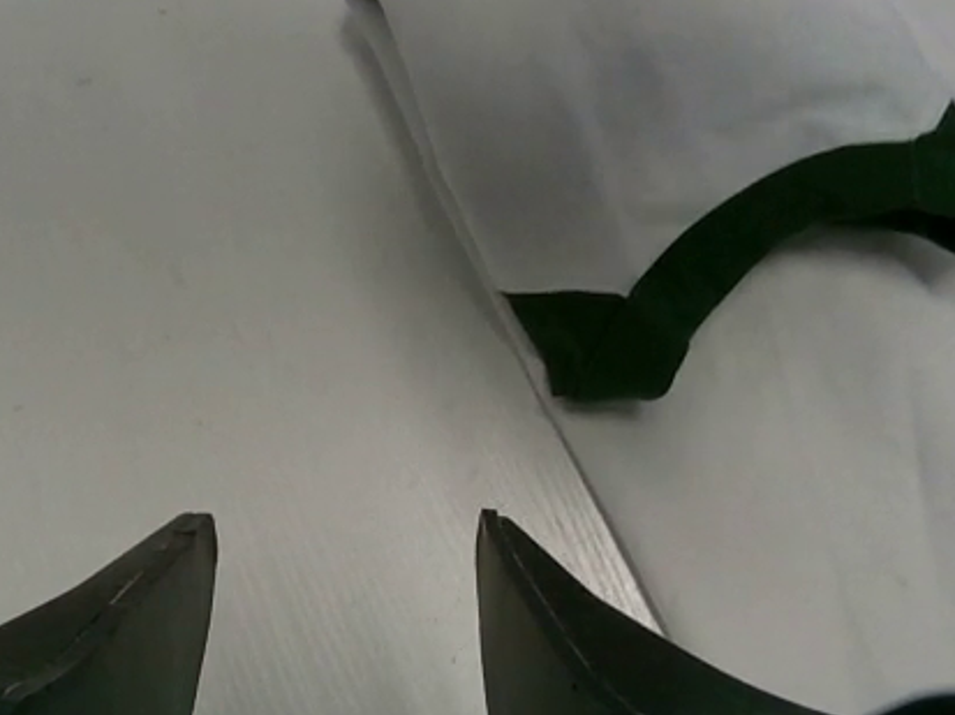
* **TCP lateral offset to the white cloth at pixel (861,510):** 6 inches right.
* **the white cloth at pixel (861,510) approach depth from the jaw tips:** 3 inches.
